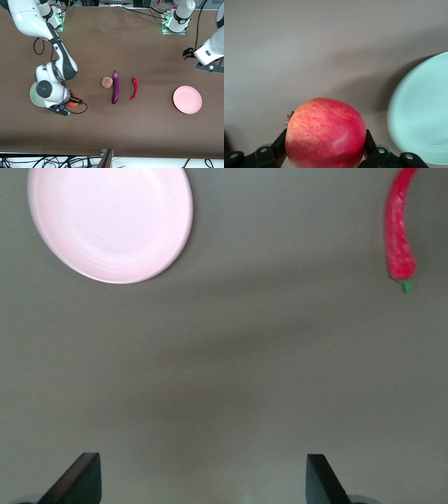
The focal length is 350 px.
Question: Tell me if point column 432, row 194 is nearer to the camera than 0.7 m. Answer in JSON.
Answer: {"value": true}

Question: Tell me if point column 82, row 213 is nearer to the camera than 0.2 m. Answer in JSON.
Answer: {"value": false}

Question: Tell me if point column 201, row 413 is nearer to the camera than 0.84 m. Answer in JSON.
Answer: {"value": true}

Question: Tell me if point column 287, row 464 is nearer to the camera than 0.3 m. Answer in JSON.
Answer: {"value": false}

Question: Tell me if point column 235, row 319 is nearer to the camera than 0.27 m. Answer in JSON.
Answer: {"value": false}

